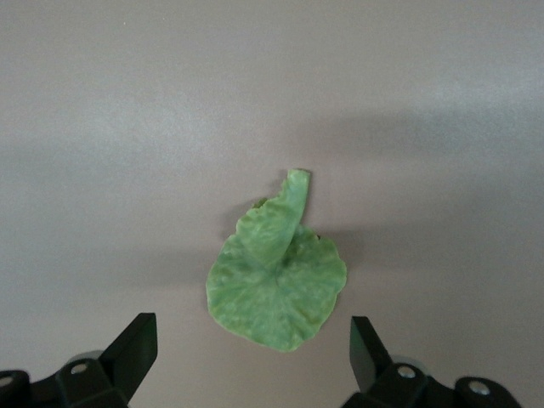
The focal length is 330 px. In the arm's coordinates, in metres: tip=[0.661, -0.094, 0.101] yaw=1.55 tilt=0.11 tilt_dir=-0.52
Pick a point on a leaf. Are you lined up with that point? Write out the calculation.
Leaf: at (277, 281)
Where the gripper would land: (266, 269)
Gap right in the picture: about 0.007 m
Gap up in the picture: about -0.016 m
Picture right, in the arm's axes = (cos(yaw), sin(yaw)) = (cos(1.55), sin(1.55)) = (0.021, 1.000)
Picture up, in the arm's axes = (-sin(yaw), cos(yaw)) = (-1.000, 0.021)
Move = gap right * picture right + gap up * picture up = 0.007 * (0.021, 1.000) + (-0.016) * (-1.000, 0.021) = (0.016, 0.007) m
New position = tip + move = (0.661, -0.094) + (0.016, 0.007) = (0.677, -0.087) m
Length of the move = sqrt(0.016^2 + 0.007^2) = 0.017 m
Lined up (within 0.02 m)? 0.017 < 0.02, so yes
